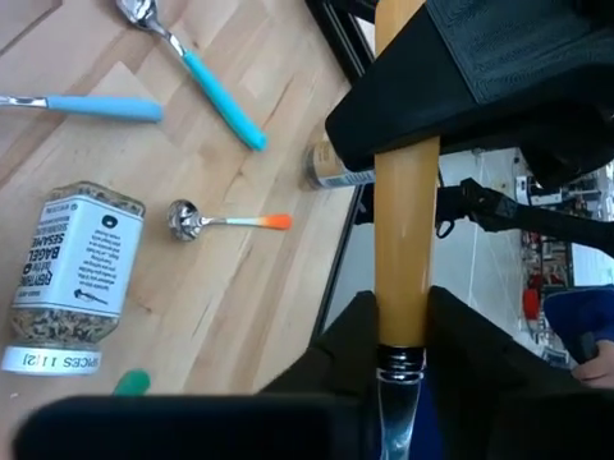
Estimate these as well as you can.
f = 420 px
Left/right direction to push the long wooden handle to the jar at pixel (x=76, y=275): left.
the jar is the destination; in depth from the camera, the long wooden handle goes farther
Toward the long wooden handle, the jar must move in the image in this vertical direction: up.
